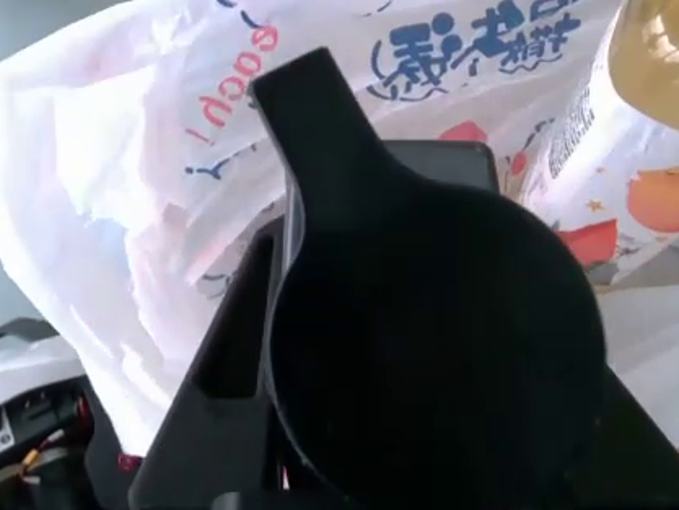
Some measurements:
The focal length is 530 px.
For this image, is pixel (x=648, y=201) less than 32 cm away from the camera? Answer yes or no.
yes
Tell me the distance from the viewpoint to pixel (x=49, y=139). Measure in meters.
That's 0.19 m.
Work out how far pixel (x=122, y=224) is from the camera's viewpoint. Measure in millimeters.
224 mm or so.
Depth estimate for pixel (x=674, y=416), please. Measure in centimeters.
I'd estimate 18 cm.
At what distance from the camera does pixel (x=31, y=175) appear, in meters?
Maybe 0.19 m.
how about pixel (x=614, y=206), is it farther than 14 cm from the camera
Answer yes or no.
yes
